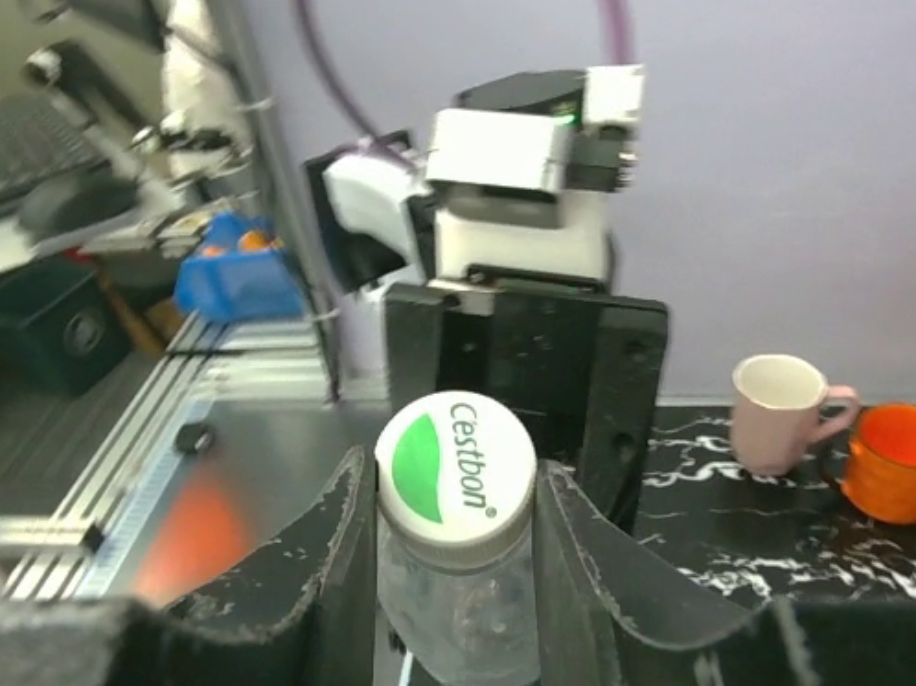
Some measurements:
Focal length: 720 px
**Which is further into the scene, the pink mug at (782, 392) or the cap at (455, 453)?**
Seen from the camera, of the pink mug at (782, 392) and the cap at (455, 453) the further one is the pink mug.

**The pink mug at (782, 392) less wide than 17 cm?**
Yep.

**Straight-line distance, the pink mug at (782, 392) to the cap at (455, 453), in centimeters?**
The distance from the pink mug at (782, 392) to the cap at (455, 453) is 66.0 cm.

